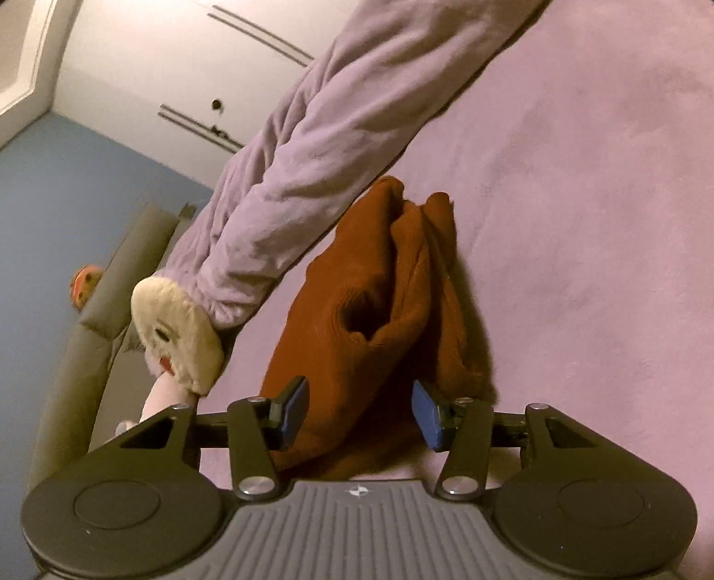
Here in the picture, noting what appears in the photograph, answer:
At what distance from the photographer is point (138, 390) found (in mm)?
1143

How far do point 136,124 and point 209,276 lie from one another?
2.171 metres

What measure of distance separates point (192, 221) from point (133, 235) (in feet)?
1.425

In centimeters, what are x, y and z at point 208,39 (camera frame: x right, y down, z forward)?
(-90.8, -155.4, 155.7)

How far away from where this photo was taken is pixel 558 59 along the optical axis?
217 millimetres

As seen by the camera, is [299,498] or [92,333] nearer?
[299,498]

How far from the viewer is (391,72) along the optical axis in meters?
0.362

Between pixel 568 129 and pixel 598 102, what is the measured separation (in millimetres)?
35

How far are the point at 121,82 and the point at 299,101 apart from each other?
221.0 cm

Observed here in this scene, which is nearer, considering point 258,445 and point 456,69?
point 258,445

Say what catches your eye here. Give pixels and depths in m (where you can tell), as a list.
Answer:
- garment (355, 287)
- plush toy (178, 333): 0.636 m

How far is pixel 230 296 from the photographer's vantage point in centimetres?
65.2

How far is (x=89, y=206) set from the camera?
5.435ft

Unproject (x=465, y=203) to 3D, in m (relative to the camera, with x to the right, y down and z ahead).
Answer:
(0.087, -0.069, 0.260)

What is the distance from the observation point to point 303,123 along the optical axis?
478 mm

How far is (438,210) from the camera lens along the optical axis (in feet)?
0.815

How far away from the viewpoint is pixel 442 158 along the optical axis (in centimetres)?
32.1

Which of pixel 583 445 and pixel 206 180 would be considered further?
pixel 206 180
